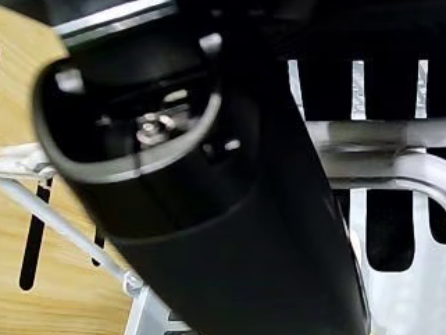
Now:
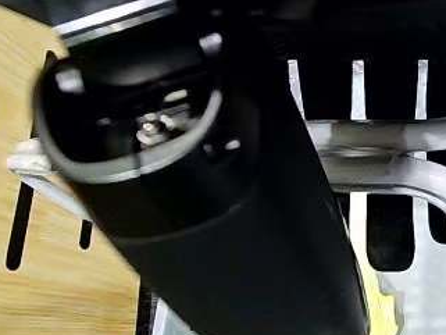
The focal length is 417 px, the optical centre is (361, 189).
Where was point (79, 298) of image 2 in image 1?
[91, 315]
